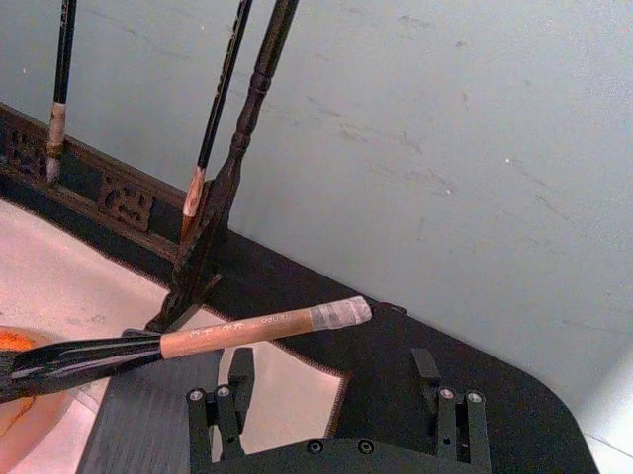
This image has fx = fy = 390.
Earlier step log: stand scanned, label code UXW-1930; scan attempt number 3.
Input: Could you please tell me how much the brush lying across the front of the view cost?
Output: Can't tell from the photo.
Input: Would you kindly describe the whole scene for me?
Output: A large brush extends across the view above the gripper's two fingers. Behind it, two thinner brushes hang beside a carved stand with a turned post. A scuffed, plain surface fills much of the background.
Input: Quick one: depth of pixel [247, 283]? [inches] Answer in a sentence.
Output: Pixel [247, 283] sits 16.1 inches from the camera.
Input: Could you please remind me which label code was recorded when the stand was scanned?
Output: The recorded label code was UXW-1930.
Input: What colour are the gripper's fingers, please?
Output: Black.
Input: The handle at [256, 331] and pixel [544, 346]: which is further from the camera? Answer in a sentence.
Output: For the handle at [256, 331] versus pixel [544, 346], the deeper object is pixel [544, 346].
